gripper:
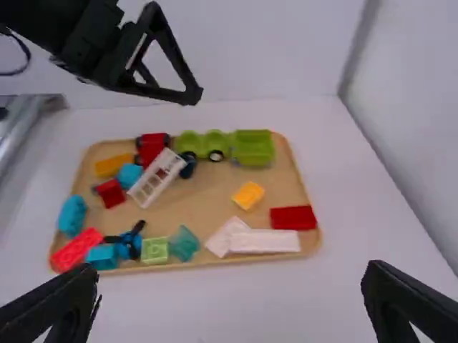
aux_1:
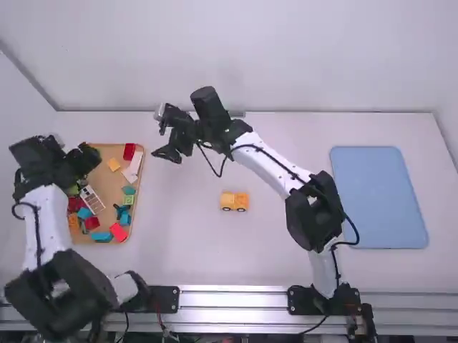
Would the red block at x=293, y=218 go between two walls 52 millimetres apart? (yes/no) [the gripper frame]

Yes

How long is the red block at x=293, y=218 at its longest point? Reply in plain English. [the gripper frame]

Tip to tip, the red block at x=293, y=218 measures about 67 millimetres.

